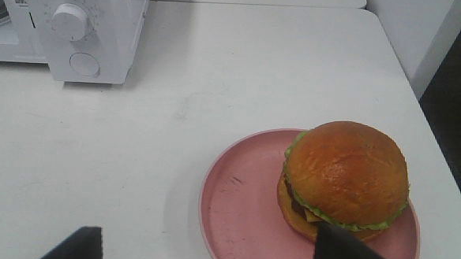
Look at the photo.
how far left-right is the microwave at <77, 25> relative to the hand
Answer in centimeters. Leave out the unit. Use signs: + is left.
+13.7
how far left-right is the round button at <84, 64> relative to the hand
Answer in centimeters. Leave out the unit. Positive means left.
+14.7
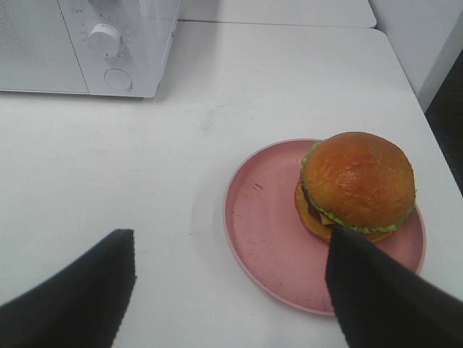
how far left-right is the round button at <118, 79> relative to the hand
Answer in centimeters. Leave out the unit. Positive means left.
+14.7
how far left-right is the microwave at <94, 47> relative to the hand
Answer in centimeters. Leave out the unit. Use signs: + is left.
+15.9
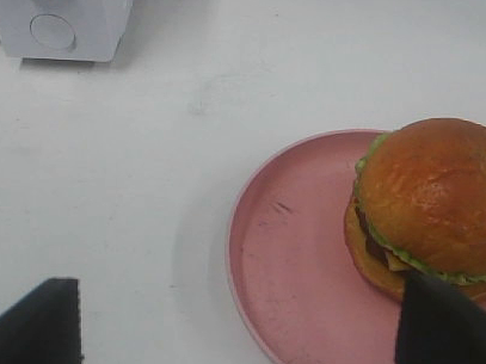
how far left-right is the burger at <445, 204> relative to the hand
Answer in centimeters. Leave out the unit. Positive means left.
-11.4
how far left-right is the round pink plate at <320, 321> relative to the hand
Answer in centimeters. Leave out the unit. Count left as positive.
-5.5
